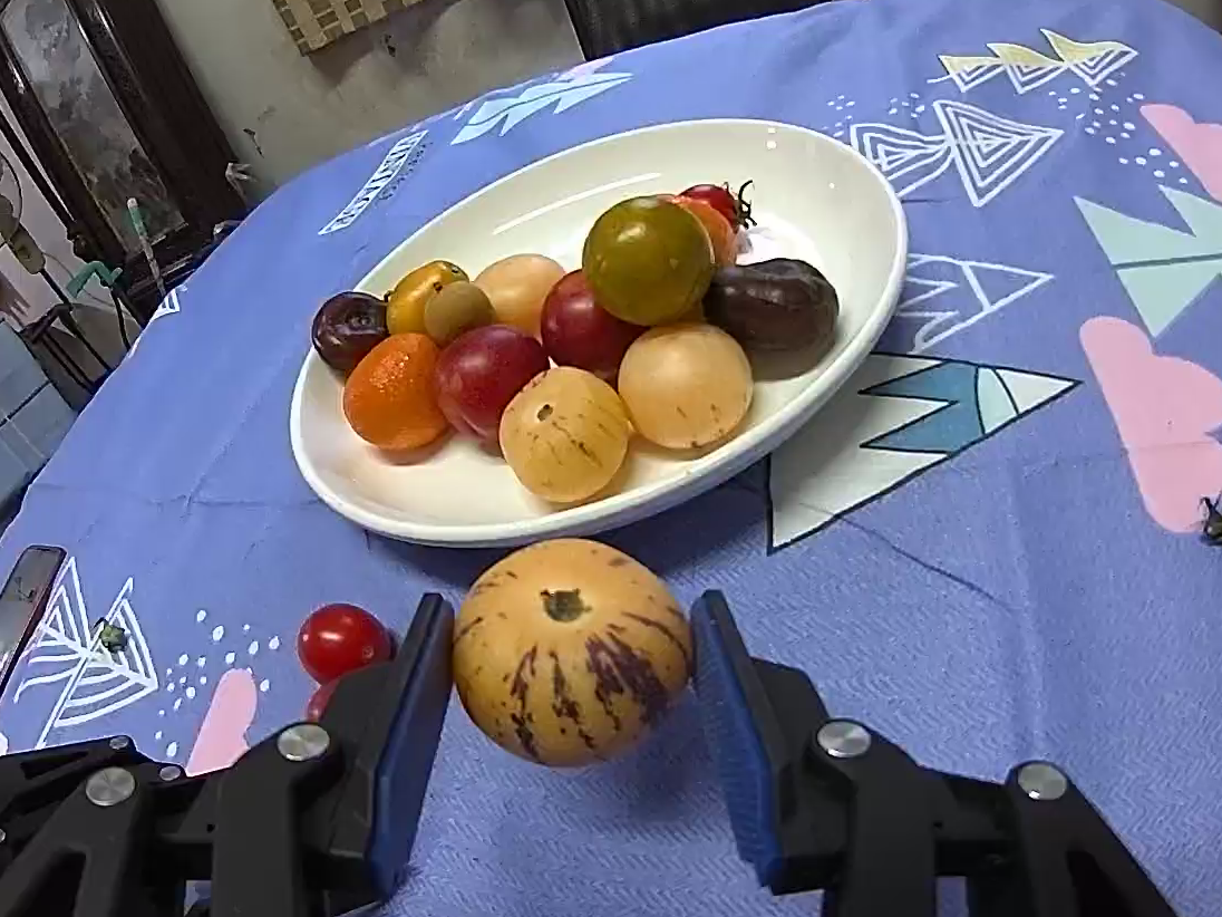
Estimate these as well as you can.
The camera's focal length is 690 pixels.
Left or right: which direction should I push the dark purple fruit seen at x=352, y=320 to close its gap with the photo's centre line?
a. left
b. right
b.
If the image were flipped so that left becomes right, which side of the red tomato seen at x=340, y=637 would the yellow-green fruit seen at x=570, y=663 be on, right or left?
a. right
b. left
b.
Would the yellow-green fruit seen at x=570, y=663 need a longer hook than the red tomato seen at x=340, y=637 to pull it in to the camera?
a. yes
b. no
b.
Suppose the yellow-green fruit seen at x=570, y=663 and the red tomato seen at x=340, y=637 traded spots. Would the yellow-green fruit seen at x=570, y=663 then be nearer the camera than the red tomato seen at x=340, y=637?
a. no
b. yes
a.
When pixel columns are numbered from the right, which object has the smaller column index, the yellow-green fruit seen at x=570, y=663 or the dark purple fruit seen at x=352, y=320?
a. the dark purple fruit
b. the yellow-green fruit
b.
